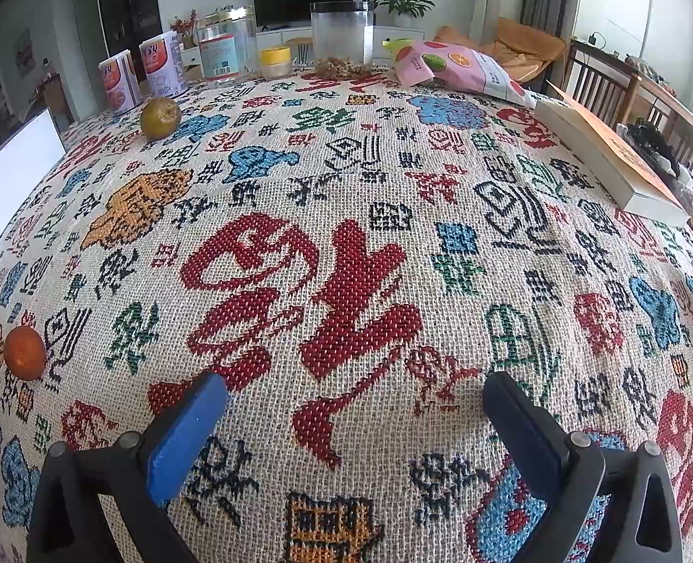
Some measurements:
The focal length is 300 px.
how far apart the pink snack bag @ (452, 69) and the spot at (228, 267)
33.9 cm
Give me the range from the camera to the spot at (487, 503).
7.6 cm
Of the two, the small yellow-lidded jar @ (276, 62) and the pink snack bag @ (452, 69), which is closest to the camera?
The pink snack bag
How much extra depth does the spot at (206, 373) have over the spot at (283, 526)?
2.2 cm
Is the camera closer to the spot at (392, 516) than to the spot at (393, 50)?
Yes
